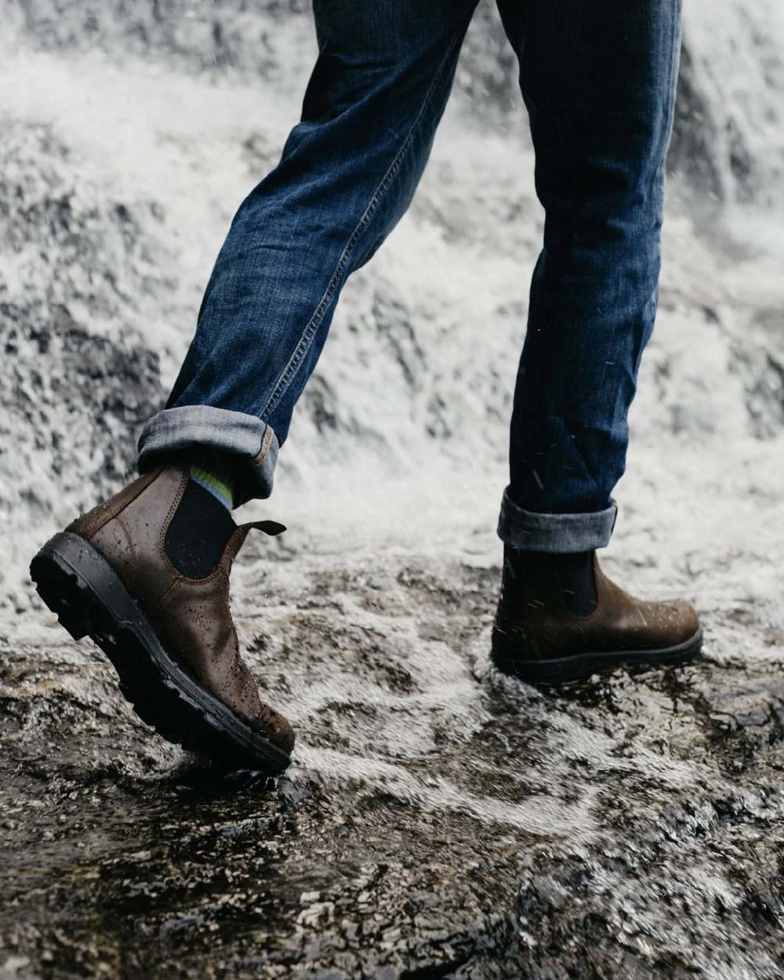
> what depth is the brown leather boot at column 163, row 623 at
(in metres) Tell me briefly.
Roughly 1.25 m from the viewpoint.
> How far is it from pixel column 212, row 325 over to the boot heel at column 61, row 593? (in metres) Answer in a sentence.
They're about 0.27 m apart.
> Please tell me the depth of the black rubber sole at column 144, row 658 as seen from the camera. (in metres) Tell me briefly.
Roughly 1.23 m.
